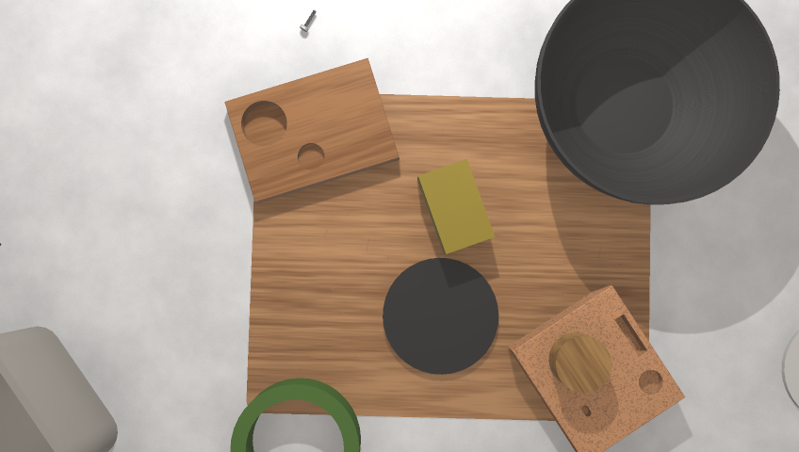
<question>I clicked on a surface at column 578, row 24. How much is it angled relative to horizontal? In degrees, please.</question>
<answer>54</answer>
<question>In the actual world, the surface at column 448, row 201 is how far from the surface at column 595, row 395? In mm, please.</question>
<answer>191</answer>
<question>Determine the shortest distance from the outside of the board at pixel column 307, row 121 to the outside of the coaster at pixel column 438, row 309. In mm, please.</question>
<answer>85</answer>
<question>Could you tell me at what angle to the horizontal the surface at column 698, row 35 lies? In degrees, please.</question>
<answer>49</answer>
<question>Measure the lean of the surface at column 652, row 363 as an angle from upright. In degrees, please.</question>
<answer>90</answer>
